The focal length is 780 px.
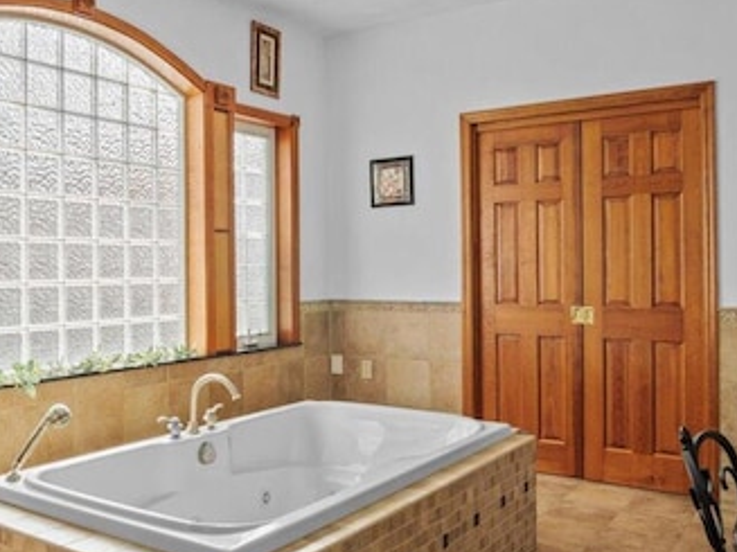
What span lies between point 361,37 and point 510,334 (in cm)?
210

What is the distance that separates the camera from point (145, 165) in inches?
154

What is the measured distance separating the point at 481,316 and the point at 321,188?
132 cm

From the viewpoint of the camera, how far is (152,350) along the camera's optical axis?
385 centimetres

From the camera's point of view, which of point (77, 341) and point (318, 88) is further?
point (318, 88)

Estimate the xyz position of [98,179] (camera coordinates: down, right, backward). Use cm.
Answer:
(-47, -130, -363)

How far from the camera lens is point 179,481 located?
3.01 meters

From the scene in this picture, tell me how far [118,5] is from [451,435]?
2.52 m

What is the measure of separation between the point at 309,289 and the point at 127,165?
1566mm

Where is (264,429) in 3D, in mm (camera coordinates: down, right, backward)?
(693, -475, -3515)

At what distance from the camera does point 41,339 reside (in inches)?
132

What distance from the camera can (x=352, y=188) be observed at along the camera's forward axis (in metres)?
5.11

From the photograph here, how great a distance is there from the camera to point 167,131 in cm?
405

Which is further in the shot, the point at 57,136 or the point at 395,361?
the point at 395,361

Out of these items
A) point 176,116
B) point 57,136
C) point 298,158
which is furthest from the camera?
point 298,158

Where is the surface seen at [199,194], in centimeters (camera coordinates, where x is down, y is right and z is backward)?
(-43, -91, -409)

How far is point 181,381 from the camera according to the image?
3.85 m

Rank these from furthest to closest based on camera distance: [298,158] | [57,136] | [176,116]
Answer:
1. [298,158]
2. [176,116]
3. [57,136]

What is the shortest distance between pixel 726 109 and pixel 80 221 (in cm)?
318

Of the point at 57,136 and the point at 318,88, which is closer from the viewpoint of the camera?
the point at 57,136

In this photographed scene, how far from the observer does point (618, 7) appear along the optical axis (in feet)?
14.0

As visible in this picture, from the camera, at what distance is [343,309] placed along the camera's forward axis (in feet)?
16.8

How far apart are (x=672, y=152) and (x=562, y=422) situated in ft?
5.11
